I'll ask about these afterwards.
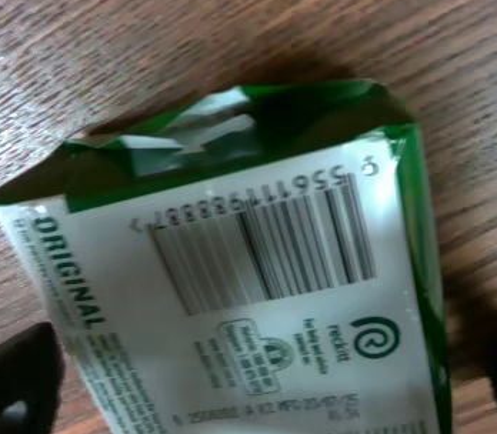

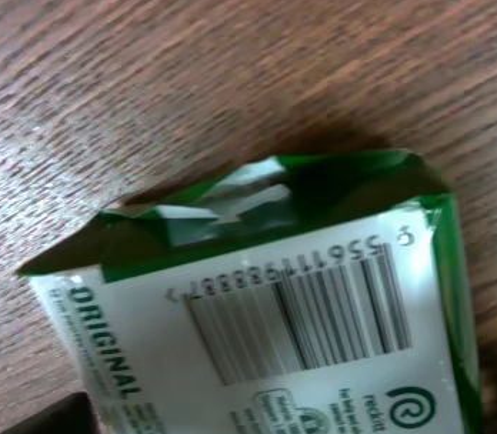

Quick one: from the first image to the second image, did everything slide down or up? Down
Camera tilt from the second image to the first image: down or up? Down
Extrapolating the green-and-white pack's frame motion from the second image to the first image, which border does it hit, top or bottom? Top
